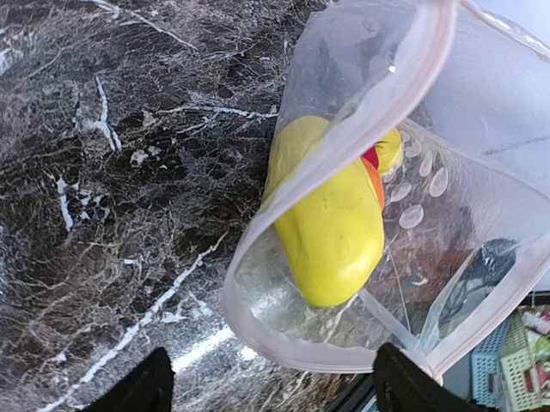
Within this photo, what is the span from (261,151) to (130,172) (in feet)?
0.428

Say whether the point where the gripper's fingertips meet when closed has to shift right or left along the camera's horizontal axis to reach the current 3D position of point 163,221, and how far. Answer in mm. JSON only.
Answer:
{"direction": "left", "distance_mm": 85}

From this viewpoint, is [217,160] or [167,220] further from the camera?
[217,160]

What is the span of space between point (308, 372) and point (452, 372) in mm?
469

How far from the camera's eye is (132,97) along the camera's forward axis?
0.222 m

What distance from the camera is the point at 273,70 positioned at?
0.319 metres

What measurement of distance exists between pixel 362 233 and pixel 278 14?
349 millimetres

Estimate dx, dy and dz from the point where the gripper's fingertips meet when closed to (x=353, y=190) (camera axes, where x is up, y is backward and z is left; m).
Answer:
(0.062, -0.051, -0.040)

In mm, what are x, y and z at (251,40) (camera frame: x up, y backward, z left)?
(195, -307, 19)

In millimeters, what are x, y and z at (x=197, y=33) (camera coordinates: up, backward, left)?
(183, -267, 74)

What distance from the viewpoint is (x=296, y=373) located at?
271mm

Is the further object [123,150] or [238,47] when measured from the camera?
[238,47]

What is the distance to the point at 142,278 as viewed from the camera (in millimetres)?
207

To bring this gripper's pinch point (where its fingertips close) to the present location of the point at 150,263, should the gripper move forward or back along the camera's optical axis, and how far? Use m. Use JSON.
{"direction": "forward", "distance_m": 0.120}

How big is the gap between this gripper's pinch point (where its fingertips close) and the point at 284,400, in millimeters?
218

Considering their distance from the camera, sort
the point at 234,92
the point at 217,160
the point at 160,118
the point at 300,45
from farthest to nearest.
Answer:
the point at 300,45
the point at 234,92
the point at 217,160
the point at 160,118

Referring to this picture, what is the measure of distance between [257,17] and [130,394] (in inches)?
15.33

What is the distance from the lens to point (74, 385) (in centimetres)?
15.8

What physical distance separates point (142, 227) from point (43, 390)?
0.155 meters

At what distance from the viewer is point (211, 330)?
0.758 feet

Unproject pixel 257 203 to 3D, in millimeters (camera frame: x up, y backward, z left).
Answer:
(3, -277, 10)

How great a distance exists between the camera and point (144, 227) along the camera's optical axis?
8.44 inches

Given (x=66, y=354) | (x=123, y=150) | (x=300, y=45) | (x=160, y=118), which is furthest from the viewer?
(x=300, y=45)

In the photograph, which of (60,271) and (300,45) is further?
(300,45)

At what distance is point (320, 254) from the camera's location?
0.444 feet

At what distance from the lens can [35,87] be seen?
0.565 ft
